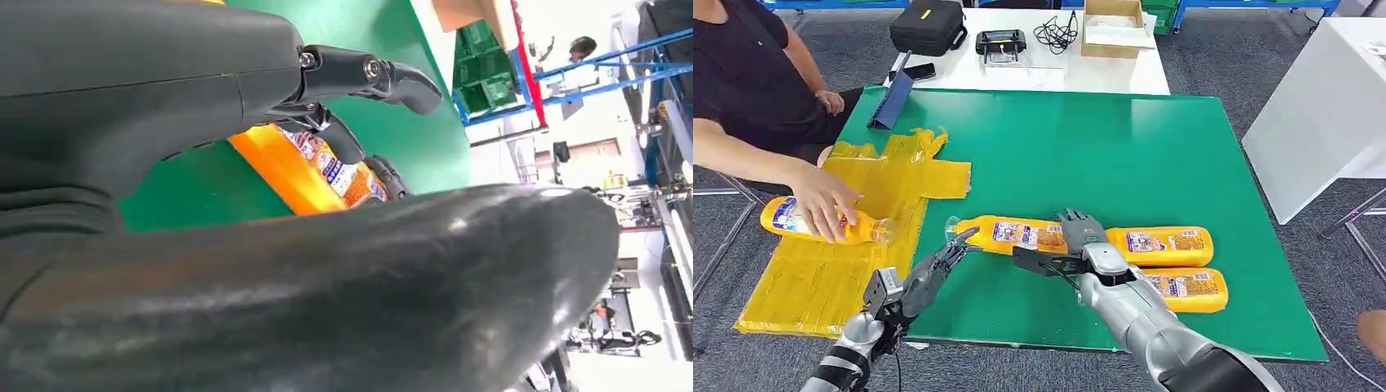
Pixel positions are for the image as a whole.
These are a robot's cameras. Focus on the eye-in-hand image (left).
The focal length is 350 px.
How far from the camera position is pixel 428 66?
0.828 m

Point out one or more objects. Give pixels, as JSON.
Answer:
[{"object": "bottle", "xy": [310, 169]}]

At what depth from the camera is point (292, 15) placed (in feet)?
1.446

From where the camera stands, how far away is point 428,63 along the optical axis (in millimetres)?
830
